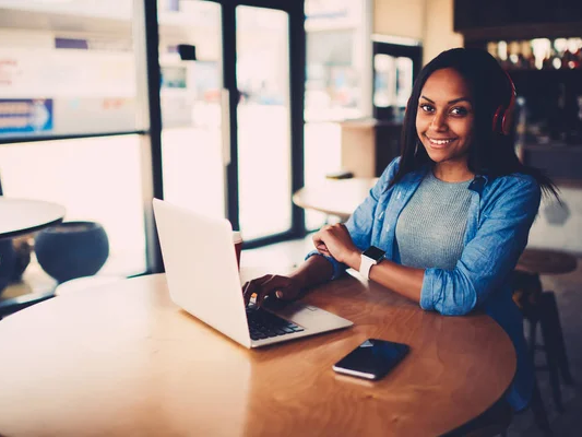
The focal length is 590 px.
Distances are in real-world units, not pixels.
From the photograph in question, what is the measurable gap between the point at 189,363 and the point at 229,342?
10 cm

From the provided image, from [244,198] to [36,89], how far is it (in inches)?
82.2

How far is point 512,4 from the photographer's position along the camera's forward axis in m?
5.19

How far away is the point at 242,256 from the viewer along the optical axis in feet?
15.8

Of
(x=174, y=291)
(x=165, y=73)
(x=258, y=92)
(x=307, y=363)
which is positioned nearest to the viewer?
(x=307, y=363)

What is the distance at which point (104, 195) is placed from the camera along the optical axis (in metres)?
4.08

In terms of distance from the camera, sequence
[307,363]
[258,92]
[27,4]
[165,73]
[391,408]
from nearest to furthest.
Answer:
[391,408] → [307,363] → [27,4] → [165,73] → [258,92]

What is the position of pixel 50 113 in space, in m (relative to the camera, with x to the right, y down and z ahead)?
(-1.46, -0.64, 3.61)

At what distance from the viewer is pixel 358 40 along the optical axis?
610 cm

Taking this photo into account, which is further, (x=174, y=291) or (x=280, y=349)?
(x=174, y=291)

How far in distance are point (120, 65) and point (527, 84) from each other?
12.4ft

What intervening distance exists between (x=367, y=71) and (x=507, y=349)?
538 cm

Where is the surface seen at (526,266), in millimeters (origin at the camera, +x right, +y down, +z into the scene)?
(1120, 225, 2803)

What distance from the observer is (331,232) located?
1.52m

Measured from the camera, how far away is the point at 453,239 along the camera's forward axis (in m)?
1.49

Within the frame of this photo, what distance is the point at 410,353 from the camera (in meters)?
1.07

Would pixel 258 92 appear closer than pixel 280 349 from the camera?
No

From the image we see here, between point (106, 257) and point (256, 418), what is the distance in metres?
3.09

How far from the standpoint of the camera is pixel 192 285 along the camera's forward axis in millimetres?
1185

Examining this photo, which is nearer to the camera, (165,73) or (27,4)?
(27,4)

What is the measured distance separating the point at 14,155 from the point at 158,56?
3.83ft

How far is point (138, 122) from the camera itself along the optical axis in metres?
4.08

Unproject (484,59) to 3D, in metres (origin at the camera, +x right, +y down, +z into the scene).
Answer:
(0.47, -0.39, 1.44)
